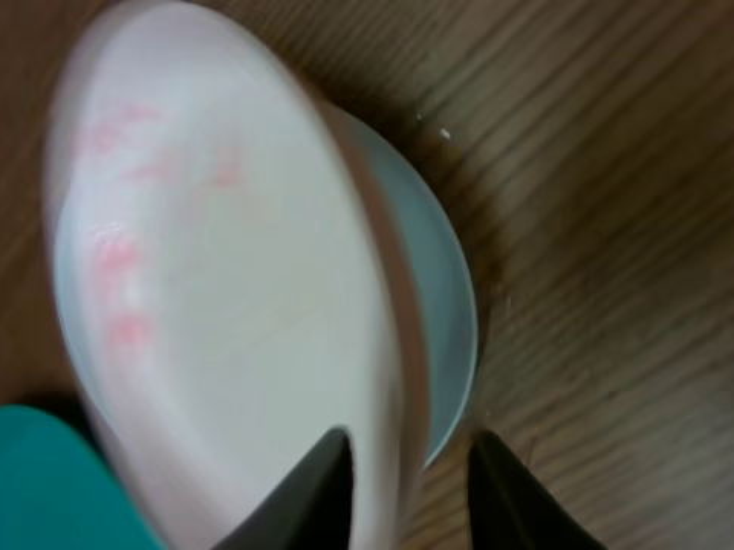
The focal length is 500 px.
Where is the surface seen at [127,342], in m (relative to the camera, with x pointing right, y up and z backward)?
(-0.105, -0.030, -0.229)

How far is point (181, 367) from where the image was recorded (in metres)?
0.233

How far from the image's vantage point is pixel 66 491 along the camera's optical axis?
29.6 cm

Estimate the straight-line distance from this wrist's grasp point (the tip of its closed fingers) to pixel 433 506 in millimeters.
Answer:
156

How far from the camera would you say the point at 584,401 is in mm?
197

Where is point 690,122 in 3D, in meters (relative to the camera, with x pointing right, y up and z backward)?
(0.112, 0.053, -0.162)

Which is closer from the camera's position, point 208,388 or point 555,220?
point 555,220

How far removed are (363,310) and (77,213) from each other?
12.1cm

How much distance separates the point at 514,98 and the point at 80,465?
29.3cm

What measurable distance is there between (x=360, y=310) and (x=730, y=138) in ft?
0.484

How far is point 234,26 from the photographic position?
19.8 centimetres

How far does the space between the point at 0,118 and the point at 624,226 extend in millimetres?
282

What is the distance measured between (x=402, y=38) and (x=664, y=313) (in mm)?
144

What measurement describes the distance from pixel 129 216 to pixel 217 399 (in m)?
0.089

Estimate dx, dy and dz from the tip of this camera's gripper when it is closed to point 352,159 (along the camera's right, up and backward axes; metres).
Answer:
(-0.013, 0.077, -0.087)

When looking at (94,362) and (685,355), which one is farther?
(94,362)

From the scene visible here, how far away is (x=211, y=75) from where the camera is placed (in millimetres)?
183

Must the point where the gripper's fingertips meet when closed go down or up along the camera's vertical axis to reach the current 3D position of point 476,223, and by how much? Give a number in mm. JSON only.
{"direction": "up", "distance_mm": 55}

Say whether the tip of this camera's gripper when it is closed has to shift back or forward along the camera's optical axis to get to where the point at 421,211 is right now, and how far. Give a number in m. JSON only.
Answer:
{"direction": "forward", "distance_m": 0.100}

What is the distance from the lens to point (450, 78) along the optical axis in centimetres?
18.2

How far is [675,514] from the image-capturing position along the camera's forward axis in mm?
197

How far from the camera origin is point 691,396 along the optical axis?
18.4 centimetres

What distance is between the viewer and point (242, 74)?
7.03 inches

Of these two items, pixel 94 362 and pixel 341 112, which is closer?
pixel 341 112

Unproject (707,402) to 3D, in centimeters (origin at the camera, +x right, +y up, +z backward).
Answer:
(13.3, -5.0, -18.2)
